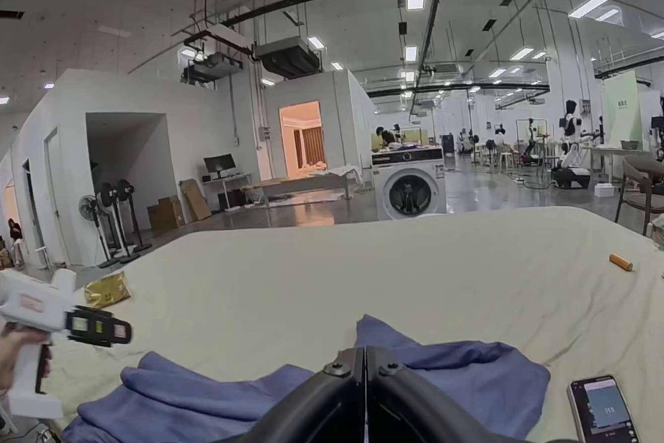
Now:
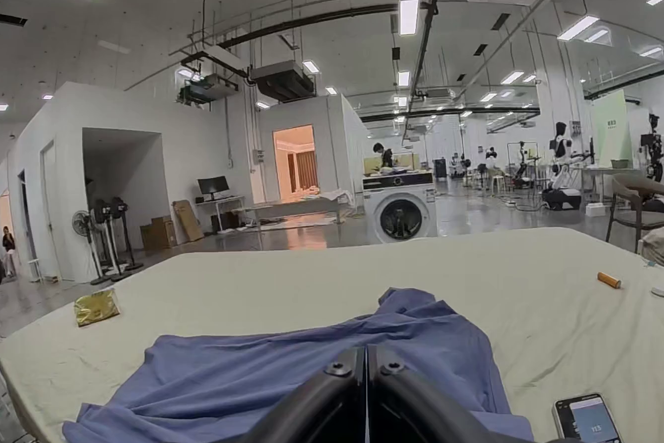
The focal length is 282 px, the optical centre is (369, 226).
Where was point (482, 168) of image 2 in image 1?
[490, 144]
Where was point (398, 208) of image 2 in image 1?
[407, 183]
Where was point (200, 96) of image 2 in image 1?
[204, 75]
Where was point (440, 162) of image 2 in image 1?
[448, 138]
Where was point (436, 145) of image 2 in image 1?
[444, 120]
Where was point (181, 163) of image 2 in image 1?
[187, 142]
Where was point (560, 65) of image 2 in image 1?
[570, 43]
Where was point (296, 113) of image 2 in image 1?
[302, 89]
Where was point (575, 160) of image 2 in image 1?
[584, 139]
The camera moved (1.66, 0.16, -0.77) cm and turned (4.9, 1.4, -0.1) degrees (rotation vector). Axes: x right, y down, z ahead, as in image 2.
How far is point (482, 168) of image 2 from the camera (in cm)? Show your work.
In image 1: (490, 144)
Lens distortion: too large to triangulate
Estimated depth ≈ 792.9 cm
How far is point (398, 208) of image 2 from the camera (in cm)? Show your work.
In image 1: (407, 183)
Lens distortion: small
Without the rotation = (407, 183) rotated by (-4.9, -1.4, 0.1) degrees = (400, 208)
Disparity in x = 400 − 398 = 2 px, too small to triangulate
Estimated depth ≈ 240.7 cm
